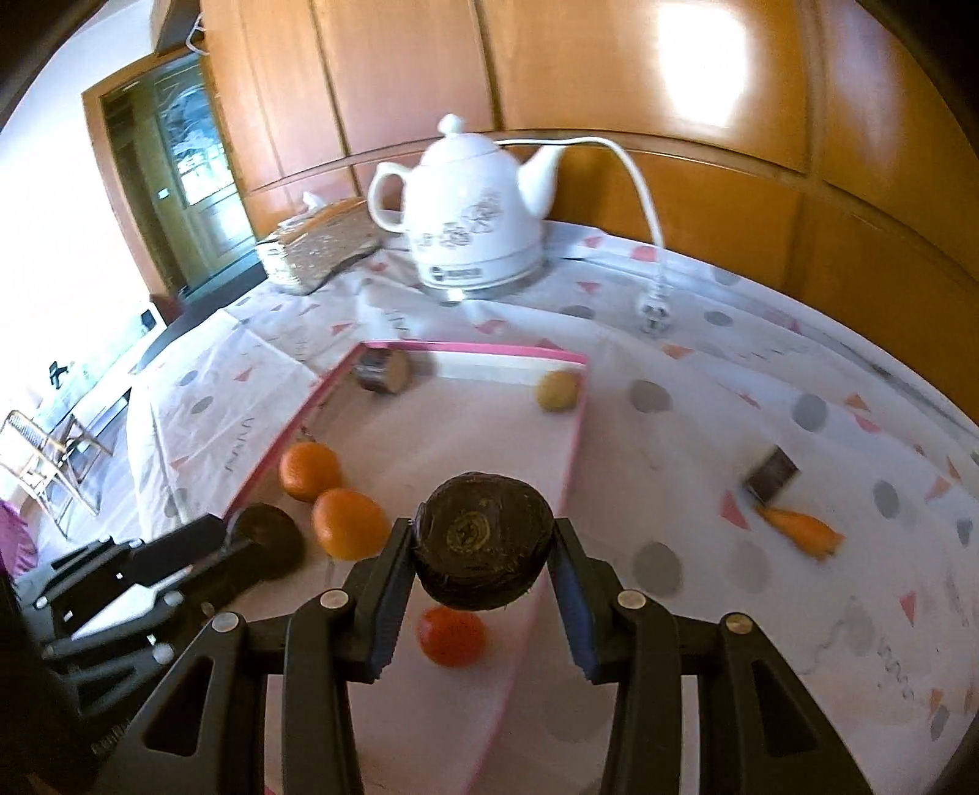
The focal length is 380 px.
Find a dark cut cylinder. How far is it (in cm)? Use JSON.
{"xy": [484, 531], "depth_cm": 10.5}
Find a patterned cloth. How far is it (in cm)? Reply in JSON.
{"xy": [749, 371], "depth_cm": 23.2}
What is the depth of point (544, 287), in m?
0.374
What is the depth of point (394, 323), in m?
0.348
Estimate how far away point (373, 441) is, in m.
0.253
